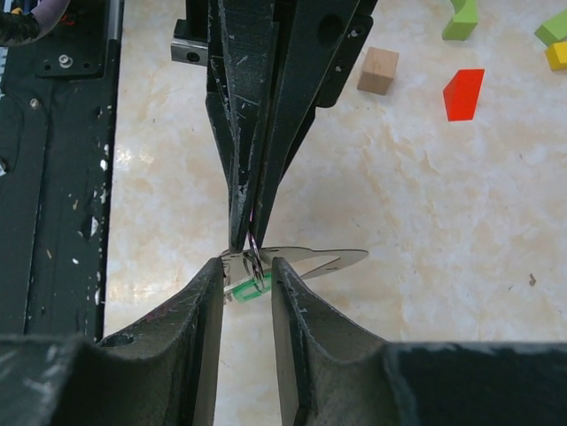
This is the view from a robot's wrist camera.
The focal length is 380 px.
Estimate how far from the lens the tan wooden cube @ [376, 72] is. 37.1 cm
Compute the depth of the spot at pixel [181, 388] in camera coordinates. 6.5 cm
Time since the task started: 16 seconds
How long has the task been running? 16 seconds
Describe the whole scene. Black gripper fingers reach in from the bottom toward a pale, marbled surface, where a metal object with a pointed end and a bit of green is visible. More dark mechanical parts come down from the top, and a black panel or base runs along the left side. A few small colored blocks, including red, green, yellow and tan ones, sit toward the upper right.
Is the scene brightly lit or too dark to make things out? Bright enough to see clearly
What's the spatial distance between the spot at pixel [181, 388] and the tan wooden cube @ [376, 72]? 36.3 cm
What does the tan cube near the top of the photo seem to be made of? It seems to be made of wood.
